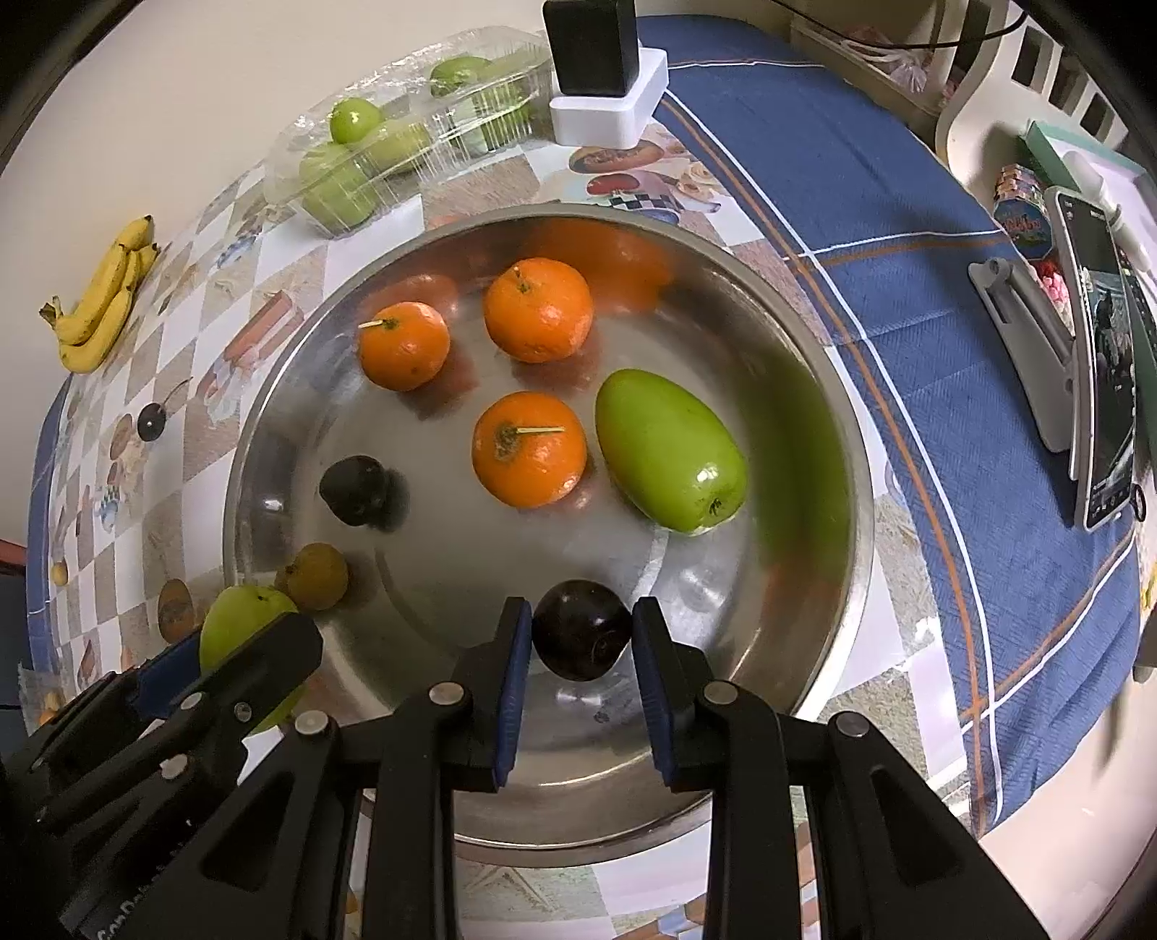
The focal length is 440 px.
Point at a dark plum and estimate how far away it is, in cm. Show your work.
Location: (580, 631)
Opposite edges: (539, 602), (618, 654)
Size in pixels = √((618 - 539)² + (654 - 602)²) = 95 px
Physical size ≈ 2.6 cm
Depth = focal length × physical size / size in pixels = 440 × 2.6 / 95 = 12.0 cm
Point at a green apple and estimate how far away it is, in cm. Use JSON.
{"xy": [669, 452], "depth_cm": 11.9}
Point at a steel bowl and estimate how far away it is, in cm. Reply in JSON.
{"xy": [769, 592], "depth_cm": 13.3}
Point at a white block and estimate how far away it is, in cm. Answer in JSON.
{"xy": [584, 122], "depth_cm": 18.0}
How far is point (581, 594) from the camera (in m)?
0.119
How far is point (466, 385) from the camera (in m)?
0.171
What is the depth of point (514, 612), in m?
0.111
